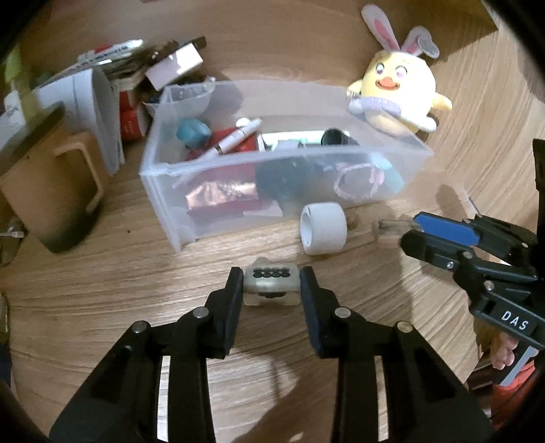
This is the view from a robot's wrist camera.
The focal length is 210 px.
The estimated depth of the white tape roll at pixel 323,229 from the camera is 13.8 cm.
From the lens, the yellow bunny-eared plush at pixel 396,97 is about 26.2 cm away.
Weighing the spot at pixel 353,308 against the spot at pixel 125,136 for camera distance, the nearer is the spot at pixel 353,308.
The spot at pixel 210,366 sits 10.3 cm from the camera.
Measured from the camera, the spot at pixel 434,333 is 12.2 cm away.
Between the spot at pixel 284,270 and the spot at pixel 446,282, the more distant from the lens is the spot at pixel 446,282.
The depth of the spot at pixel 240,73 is 29.0 cm.
